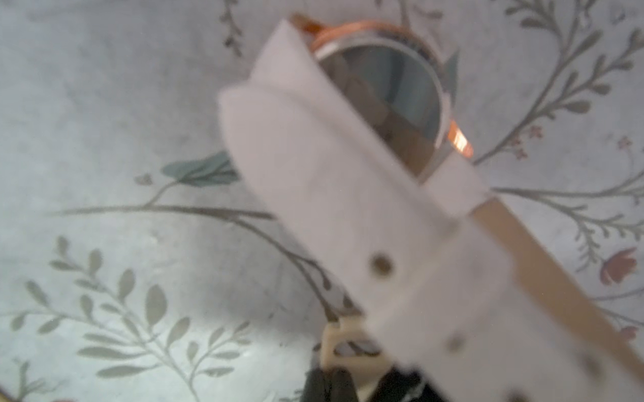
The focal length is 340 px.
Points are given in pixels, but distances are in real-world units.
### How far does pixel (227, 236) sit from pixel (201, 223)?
Approximately 0.6 cm.

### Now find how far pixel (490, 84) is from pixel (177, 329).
Approximately 8.8 cm.

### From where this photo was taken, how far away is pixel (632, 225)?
Approximately 8.5 cm.

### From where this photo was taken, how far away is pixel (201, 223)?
Approximately 7.3 cm.

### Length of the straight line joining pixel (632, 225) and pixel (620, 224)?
Approximately 0.4 cm.

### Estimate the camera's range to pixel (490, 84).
Approximately 6.5 cm.

